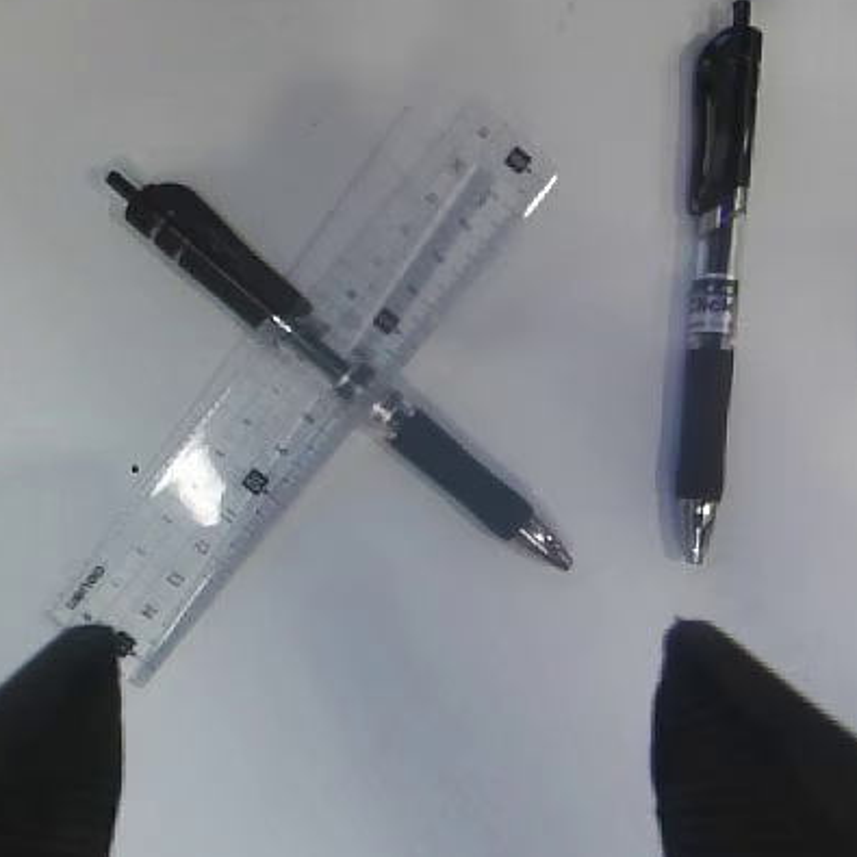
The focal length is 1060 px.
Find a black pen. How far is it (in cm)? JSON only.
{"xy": [727, 64], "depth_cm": 27.7}
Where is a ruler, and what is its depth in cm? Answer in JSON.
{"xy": [435, 205], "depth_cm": 26.3}
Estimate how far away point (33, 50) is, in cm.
26.8
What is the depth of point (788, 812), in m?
0.086
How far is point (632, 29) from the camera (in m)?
0.285
